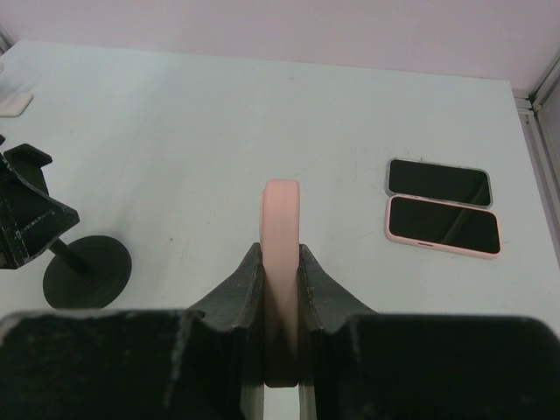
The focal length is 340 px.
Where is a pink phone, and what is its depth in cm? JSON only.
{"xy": [421, 222], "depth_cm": 47.4}
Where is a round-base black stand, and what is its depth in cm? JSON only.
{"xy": [88, 273], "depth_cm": 44.6}
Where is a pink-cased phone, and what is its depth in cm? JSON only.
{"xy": [391, 236], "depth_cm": 46.6}
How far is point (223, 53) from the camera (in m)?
0.73
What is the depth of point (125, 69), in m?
0.72
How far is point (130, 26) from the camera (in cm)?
72.3
